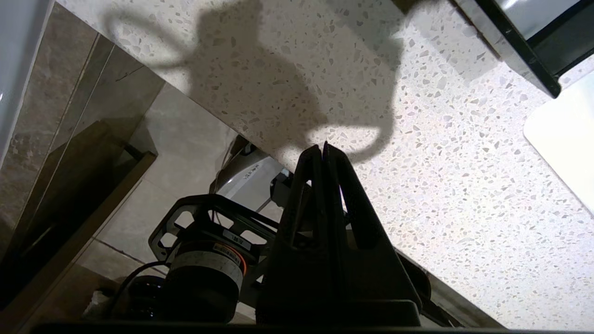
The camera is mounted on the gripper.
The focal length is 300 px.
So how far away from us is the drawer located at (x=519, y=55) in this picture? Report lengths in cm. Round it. roughly 13 cm
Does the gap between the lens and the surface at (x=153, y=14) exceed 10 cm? yes
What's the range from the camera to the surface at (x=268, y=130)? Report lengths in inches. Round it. roughly 8 in
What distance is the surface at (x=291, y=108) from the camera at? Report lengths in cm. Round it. roughly 20 cm
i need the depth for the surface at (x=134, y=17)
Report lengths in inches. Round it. roughly 7 in
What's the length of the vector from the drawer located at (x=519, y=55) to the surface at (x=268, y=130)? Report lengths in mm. roughly 143 mm
